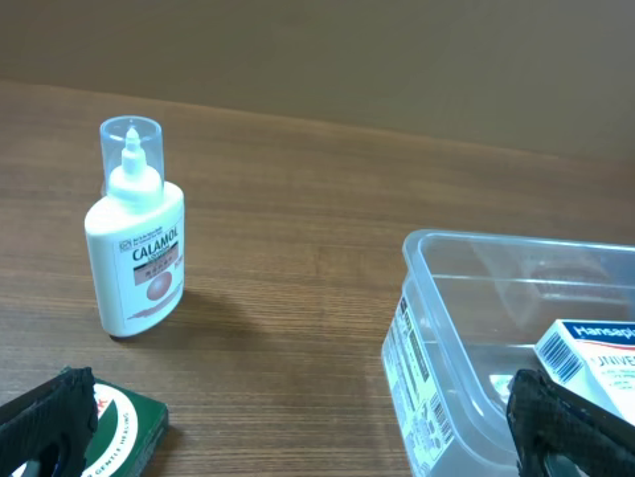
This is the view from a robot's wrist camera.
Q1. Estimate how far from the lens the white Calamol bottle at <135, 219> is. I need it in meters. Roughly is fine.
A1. 0.23

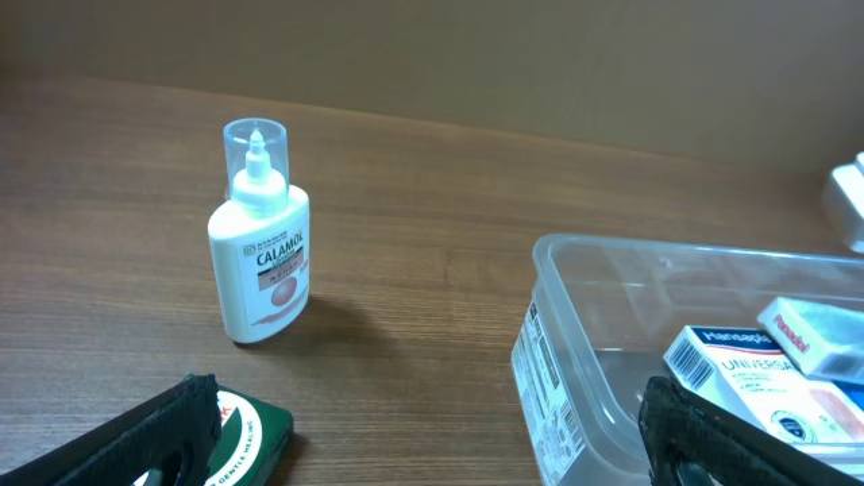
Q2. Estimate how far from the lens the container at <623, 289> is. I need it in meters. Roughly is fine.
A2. 0.29

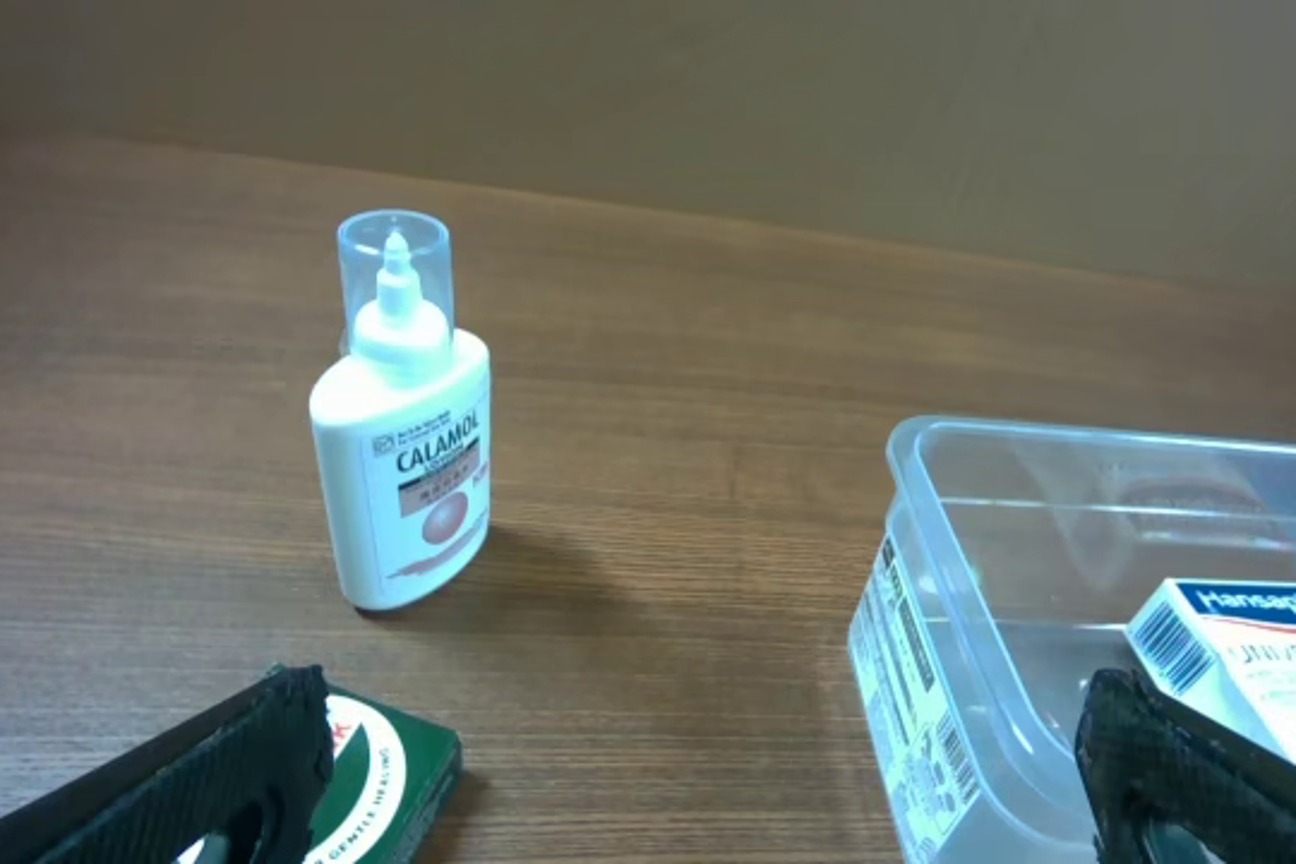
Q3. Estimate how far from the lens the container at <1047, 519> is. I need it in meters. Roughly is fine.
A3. 0.29

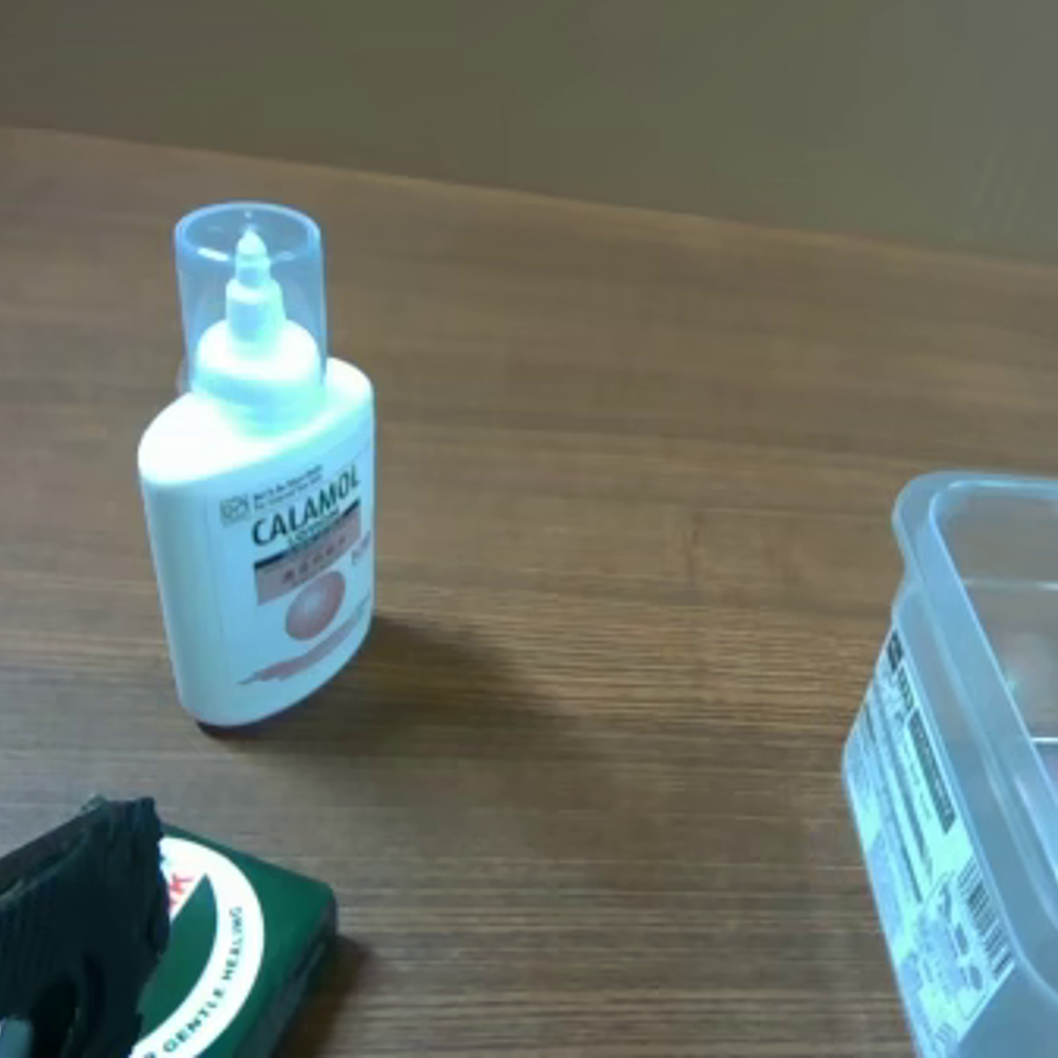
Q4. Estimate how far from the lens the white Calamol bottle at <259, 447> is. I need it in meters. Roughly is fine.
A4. 0.23

